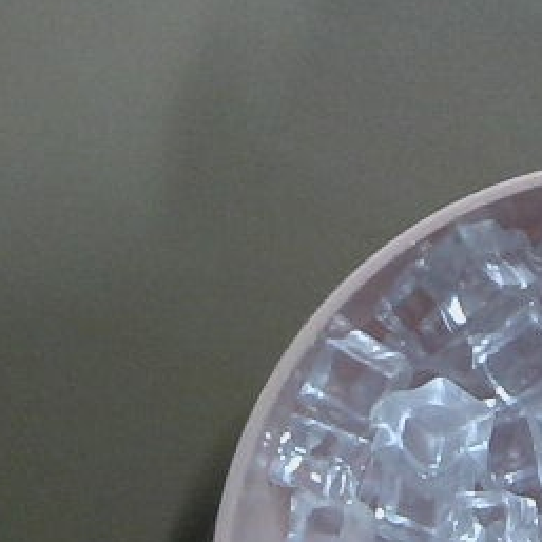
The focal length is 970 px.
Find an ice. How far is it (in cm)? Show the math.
Location: (355, 370)
Edges: (332, 420), (375, 343)
Span in the image = √((375 - 332)² + (420 - 343)²) = 88 px
Actual span ≈ 2.4 cm
Depth = focal length · actual span / span in the image = 970 · 2.4 / 88 = 26.5 cm
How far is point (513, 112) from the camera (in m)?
0.327
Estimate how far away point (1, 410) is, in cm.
31.5
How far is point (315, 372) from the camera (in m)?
0.264
